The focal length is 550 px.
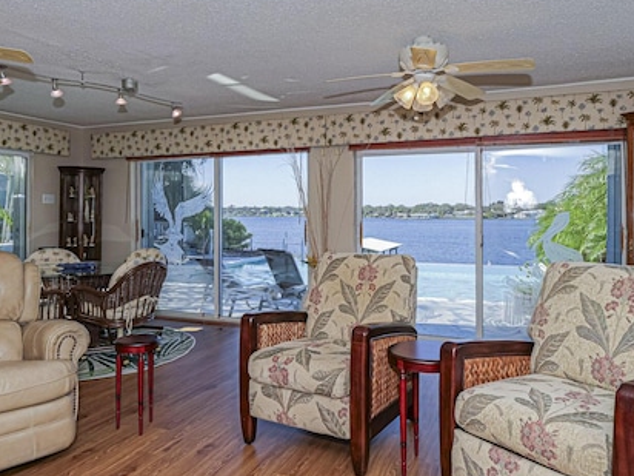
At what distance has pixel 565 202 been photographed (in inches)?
196

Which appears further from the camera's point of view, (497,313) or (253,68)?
(497,313)

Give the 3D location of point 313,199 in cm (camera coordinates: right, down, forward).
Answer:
(-4, -42, 586)

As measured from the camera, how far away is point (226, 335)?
19.4 ft

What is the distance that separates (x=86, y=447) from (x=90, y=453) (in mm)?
86

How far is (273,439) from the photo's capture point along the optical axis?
3240 mm

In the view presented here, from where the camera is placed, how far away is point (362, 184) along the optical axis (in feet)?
18.7

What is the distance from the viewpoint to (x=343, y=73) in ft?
14.2

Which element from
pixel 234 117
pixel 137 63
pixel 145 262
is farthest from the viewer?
pixel 234 117

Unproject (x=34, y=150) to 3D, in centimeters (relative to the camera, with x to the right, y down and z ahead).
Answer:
(-334, -104, 639)

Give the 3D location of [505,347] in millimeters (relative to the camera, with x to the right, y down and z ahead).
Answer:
(899, 516, 2644)

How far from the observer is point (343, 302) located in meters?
3.44

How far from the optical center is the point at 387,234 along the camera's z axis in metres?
5.69

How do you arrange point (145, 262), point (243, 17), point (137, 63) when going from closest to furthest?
point (243, 17) < point (137, 63) < point (145, 262)

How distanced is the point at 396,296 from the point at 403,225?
2407 mm

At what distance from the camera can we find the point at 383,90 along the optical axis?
4752 mm

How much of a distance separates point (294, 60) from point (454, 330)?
3088mm

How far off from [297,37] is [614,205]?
324 centimetres

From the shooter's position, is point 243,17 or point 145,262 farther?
point 145,262

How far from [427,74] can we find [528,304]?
2.93m

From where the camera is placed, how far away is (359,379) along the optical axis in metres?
2.76

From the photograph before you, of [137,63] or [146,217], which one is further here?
[146,217]

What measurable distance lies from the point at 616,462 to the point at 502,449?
1.46 ft
